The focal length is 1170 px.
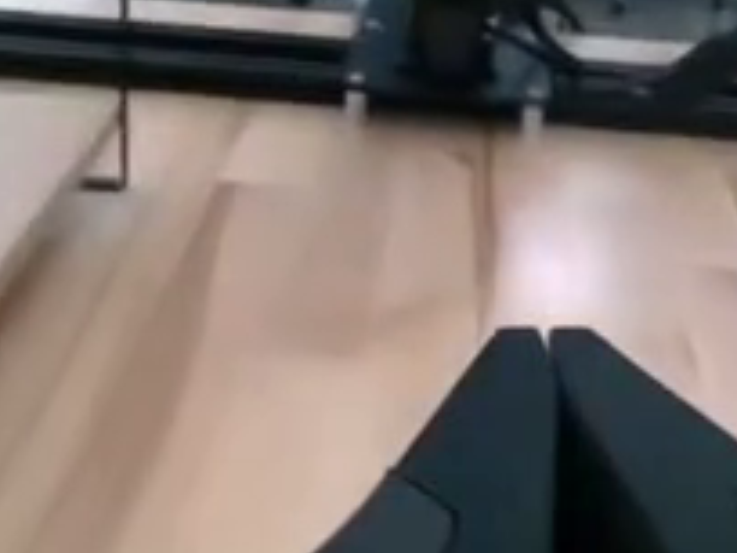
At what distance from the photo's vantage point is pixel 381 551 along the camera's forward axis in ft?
0.220

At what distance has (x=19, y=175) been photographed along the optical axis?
52.4 centimetres

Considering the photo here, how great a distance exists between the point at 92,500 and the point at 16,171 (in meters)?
0.180

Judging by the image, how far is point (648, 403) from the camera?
0.087m

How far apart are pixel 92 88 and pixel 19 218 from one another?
10.60 inches

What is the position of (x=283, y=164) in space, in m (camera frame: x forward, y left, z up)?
(0.653, 0.046, 0.063)

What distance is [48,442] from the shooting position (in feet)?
1.434

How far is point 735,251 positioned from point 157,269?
285mm

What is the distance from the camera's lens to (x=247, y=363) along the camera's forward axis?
19.05 inches

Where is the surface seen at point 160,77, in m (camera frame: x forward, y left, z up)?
(0.745, 0.130, 0.127)

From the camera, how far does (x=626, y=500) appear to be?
0.241 feet

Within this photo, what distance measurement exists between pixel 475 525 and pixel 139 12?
0.829m

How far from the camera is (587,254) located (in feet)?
1.883

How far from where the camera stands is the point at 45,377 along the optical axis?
0.472 m

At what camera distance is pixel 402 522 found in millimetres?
70

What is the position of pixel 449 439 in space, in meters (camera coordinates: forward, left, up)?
(0.082, -0.006, -0.011)
